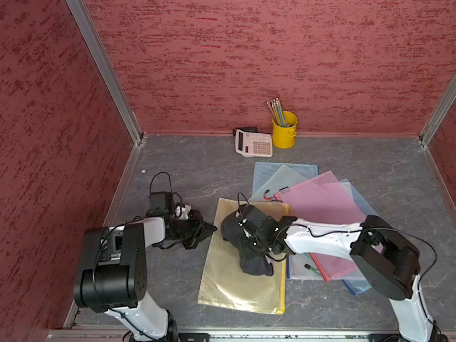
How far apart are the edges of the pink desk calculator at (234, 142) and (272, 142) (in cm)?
15.0
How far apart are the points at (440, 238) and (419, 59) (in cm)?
58.6
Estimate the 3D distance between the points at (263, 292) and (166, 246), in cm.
29.8
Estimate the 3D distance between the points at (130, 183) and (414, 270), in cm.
95.2
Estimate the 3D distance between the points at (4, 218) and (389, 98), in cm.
117.0
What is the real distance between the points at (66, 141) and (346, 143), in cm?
95.6
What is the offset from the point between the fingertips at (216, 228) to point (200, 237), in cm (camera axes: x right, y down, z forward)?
-3.2, 0.9, -7.6
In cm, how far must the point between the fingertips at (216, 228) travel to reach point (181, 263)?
14.1
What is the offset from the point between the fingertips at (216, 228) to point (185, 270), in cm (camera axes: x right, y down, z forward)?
-7.9, 10.9, -5.8
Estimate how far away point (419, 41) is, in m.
0.95
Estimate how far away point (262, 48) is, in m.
0.96
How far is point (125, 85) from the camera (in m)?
1.08
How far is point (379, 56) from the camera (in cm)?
98.5
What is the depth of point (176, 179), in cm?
109.3
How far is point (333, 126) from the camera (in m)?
1.22
